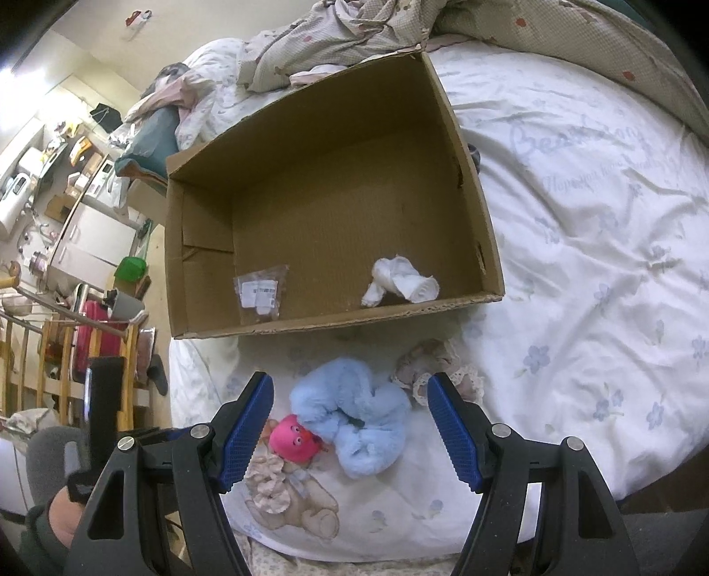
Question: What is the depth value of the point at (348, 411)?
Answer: 19.7 cm

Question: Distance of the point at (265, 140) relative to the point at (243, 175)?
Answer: 7.4 cm

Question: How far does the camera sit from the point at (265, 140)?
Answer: 22.2 cm

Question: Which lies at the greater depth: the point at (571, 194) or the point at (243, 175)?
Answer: the point at (243, 175)

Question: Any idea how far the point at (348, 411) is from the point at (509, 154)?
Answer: 30.3 cm

